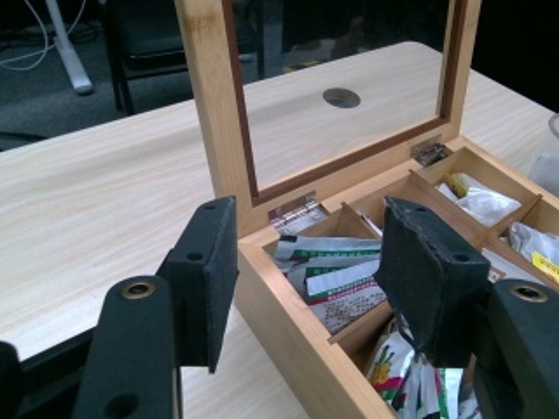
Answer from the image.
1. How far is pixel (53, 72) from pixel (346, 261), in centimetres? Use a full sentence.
Pixel (53, 72) and pixel (346, 261) are 183.9 centimetres apart.
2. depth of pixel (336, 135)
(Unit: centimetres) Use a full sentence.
The depth of pixel (336, 135) is 25.6 centimetres.
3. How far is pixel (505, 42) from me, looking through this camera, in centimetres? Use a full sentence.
The depth of pixel (505, 42) is 95.9 centimetres.
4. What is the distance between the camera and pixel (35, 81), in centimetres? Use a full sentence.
In this image, the depth of pixel (35, 81) is roughly 156.6 centimetres.
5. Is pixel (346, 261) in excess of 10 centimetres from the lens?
Yes.
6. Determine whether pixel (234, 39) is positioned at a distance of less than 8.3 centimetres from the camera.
No.
